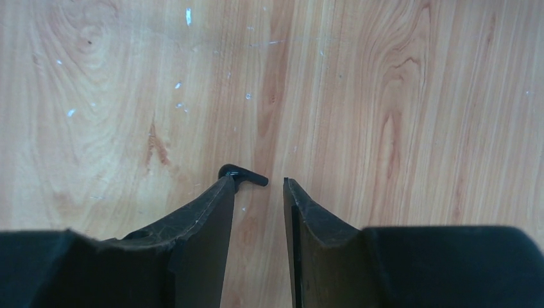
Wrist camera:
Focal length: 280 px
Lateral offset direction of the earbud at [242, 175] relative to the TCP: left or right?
left
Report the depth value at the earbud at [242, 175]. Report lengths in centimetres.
17 cm
